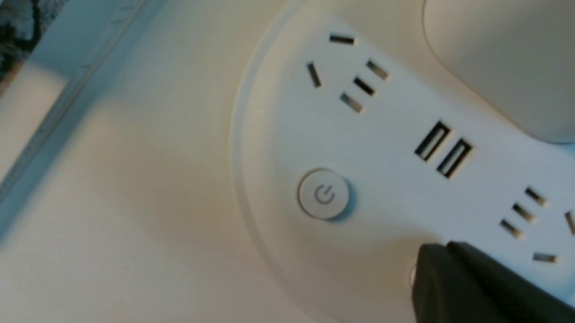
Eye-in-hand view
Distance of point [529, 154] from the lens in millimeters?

approximately 124 mm

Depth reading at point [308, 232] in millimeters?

approximately 122 mm

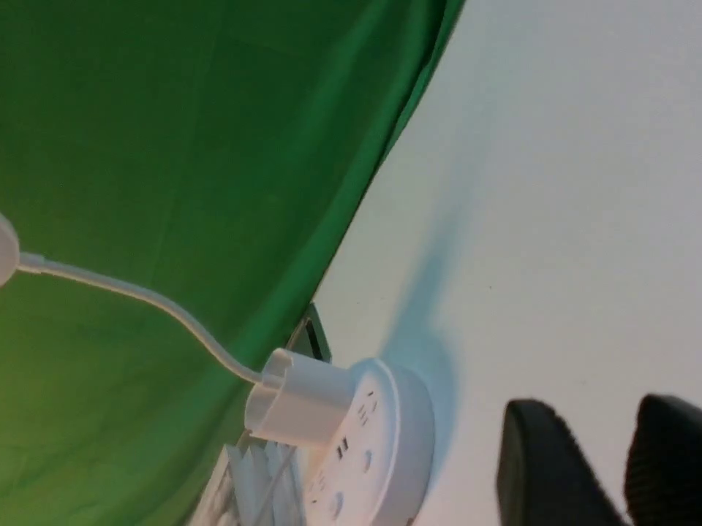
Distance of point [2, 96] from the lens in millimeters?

approximately 563 mm

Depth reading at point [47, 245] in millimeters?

approximately 623 mm

